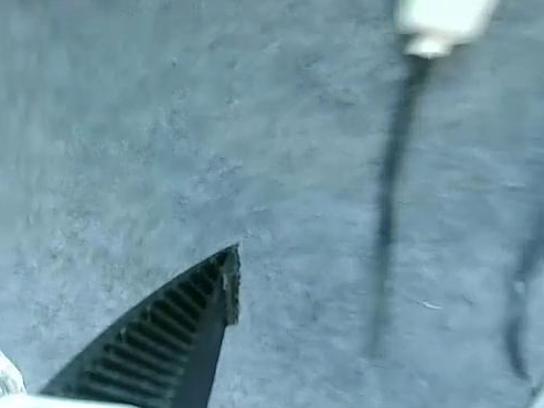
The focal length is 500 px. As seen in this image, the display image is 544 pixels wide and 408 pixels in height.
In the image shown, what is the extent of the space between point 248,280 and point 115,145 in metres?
0.092

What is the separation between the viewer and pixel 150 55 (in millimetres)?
226

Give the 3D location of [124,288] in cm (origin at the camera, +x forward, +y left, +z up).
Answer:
(25.5, 7.6, -4.3)

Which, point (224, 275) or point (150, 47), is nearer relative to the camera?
point (224, 275)

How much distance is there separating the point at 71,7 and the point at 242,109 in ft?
0.310

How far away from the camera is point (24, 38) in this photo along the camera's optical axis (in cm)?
23.8

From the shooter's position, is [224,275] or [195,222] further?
[195,222]

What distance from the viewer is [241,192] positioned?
0.759ft

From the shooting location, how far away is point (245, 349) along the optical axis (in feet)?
0.807

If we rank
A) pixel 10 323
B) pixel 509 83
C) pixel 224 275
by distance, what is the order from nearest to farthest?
pixel 224 275 → pixel 509 83 → pixel 10 323

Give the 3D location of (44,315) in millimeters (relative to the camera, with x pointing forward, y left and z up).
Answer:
(269, 123, -61)

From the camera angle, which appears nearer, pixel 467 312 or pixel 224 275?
pixel 224 275

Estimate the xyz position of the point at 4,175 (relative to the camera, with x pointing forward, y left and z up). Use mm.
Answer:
(256, 139, 15)

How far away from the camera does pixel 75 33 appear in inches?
9.13

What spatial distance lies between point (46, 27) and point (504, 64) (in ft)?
0.667

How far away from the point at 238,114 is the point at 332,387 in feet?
0.445

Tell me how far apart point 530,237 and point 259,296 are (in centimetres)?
11.9

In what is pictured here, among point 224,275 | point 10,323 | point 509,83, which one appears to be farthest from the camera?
point 10,323

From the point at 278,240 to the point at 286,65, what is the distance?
79 mm

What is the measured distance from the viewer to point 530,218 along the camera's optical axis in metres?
0.207

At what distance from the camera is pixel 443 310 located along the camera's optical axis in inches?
8.72

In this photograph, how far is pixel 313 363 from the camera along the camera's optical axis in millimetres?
239

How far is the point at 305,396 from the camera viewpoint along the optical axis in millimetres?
244
